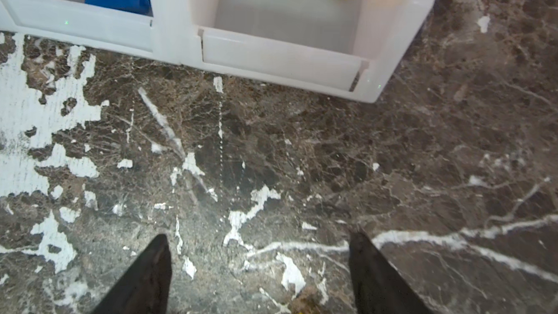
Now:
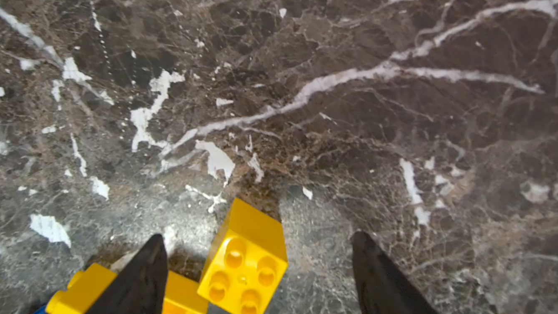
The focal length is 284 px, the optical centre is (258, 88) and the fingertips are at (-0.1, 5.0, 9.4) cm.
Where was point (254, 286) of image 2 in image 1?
out of view
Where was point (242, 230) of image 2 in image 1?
out of view
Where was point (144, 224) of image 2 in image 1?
[217, 310]
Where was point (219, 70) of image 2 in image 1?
[311, 198]
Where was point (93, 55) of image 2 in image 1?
[211, 156]
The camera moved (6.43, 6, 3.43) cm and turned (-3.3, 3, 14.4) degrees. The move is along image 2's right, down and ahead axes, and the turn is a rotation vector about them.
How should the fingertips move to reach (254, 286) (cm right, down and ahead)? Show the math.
Match in image 1: out of view, so can't triangulate
Estimated depth ≈ 13.0 cm
Right of the camera ≈ -0.1 cm
Down from the camera ≈ 8.5 cm
From the fingertips = (right, down, depth) − fingertips = (-0.1, 8.5, 13.0) − (-0.1, 5.0, 9.4) = (0.0, 3.5, 3.6) cm
Between the fingers? no
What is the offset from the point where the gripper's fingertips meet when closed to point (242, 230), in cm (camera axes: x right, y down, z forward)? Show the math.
Match in image 1: out of view, so can't triangulate
Estimated depth ≈ 13.6 cm
Right of the camera ≈ -0.7 cm
Down from the camera ≈ 6.4 cm
From the fingertips = (right, down, depth) − fingertips = (-0.7, 6.4, 13.6) − (-0.1, 5.0, 9.4) = (-0.6, 1.4, 4.2) cm
Between the fingers? no
